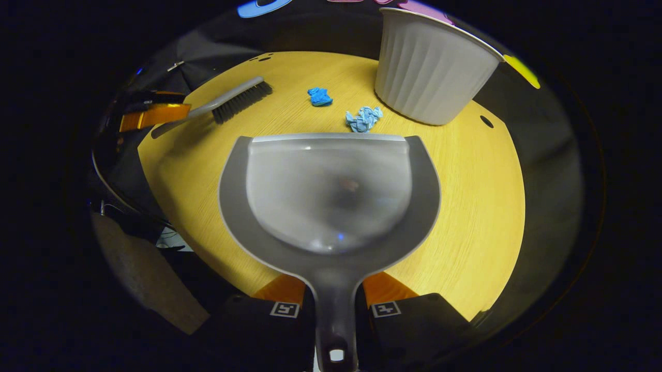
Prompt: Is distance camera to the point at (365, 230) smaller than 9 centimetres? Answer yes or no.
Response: No.

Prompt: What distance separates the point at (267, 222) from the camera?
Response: Roughly 15.1 centimetres.

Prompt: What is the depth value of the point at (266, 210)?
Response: The point at (266, 210) sits about 15.5 centimetres away.

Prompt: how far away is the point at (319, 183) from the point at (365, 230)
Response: My estimate is 6.9 centimetres.

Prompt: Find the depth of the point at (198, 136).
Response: It's 25.2 centimetres away.

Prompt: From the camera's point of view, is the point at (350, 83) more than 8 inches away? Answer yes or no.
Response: Yes.

